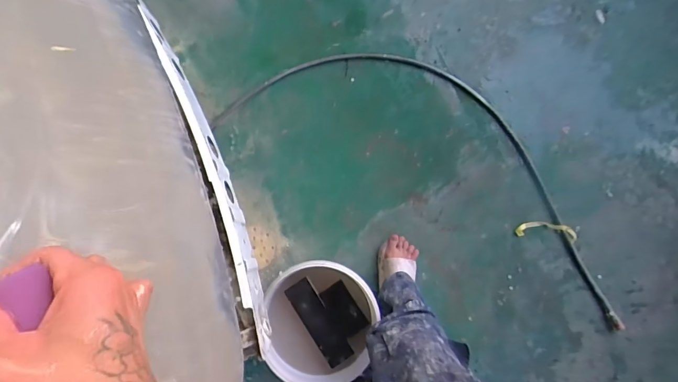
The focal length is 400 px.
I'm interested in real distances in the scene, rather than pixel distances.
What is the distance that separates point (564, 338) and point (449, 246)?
46.0cm

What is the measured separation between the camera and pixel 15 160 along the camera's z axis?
0.891 ft

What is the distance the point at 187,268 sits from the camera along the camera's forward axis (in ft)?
1.23

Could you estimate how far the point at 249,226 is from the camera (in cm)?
128.4

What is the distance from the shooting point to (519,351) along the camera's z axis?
4.064ft

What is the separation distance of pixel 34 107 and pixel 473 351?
4.197 feet

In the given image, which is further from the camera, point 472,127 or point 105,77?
point 472,127

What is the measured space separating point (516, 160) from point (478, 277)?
1.281 feet

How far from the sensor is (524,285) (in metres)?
1.24

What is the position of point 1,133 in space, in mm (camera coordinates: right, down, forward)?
(-228, -39, 270)

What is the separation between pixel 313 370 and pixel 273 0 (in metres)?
1.16

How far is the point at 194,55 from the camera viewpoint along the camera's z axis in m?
1.34

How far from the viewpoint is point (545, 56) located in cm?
132.1

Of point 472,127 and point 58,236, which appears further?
point 472,127

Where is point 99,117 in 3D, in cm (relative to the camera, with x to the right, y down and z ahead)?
(-20.1, -6.1, 33.4)

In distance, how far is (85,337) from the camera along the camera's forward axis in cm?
20.3

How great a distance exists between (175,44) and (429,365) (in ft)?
4.24

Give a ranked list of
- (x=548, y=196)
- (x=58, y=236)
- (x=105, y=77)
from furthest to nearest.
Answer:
(x=548, y=196), (x=105, y=77), (x=58, y=236)

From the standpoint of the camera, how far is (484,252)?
1249 mm

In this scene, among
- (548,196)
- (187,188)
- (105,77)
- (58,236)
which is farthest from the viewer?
(548,196)

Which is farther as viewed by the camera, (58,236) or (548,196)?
(548,196)

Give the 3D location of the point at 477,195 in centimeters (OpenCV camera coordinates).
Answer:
(44.4, 1.4, 127.9)

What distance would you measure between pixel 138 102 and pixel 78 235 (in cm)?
15.1
